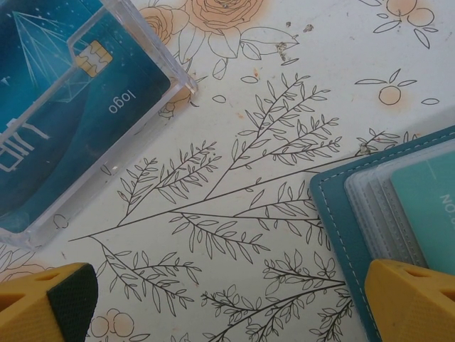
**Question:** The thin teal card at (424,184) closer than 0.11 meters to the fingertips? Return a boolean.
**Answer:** true

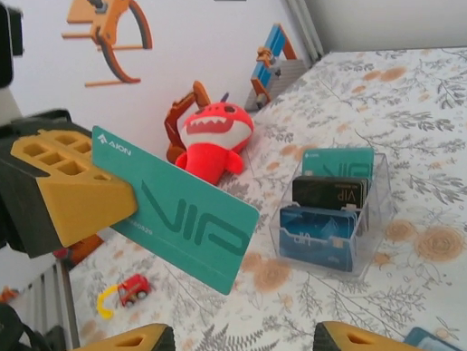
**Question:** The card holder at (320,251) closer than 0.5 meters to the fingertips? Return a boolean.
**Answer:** true

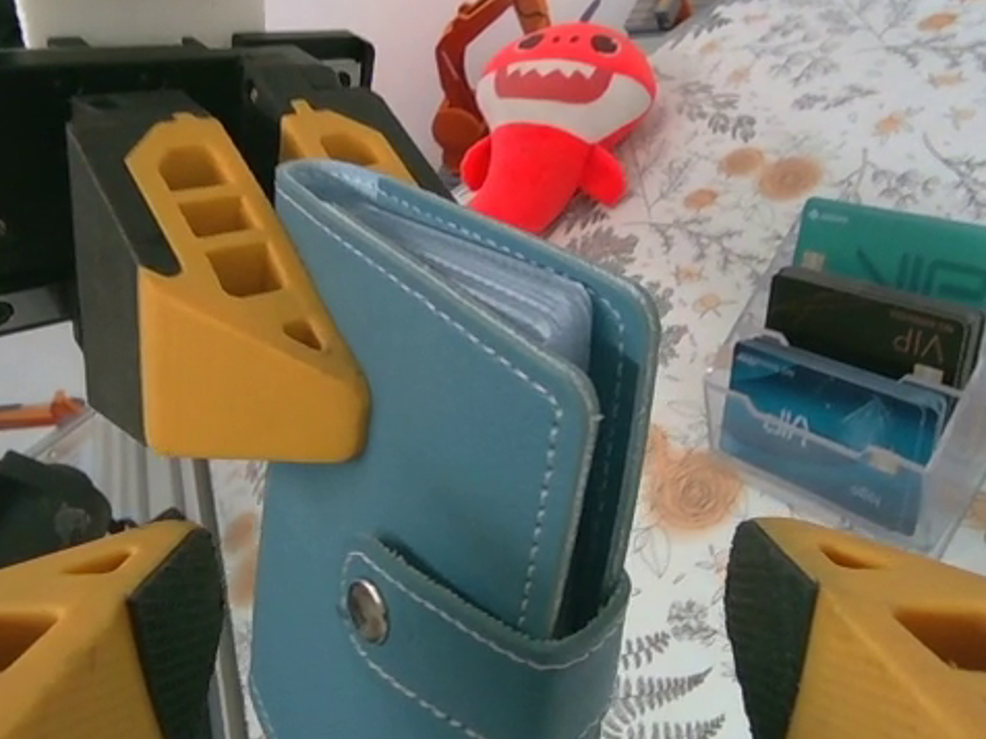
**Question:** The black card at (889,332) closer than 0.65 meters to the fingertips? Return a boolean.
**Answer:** true

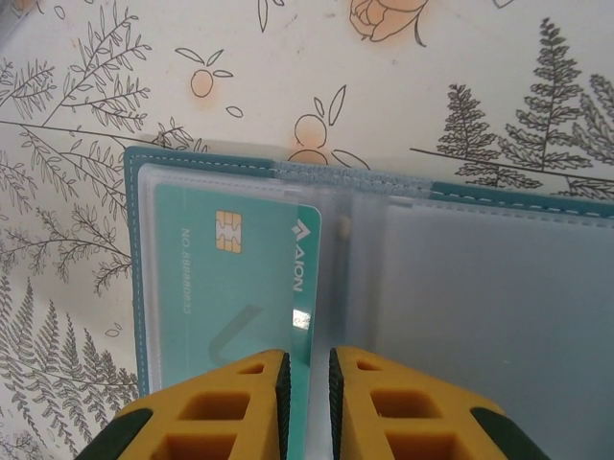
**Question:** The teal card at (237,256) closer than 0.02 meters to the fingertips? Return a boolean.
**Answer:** false

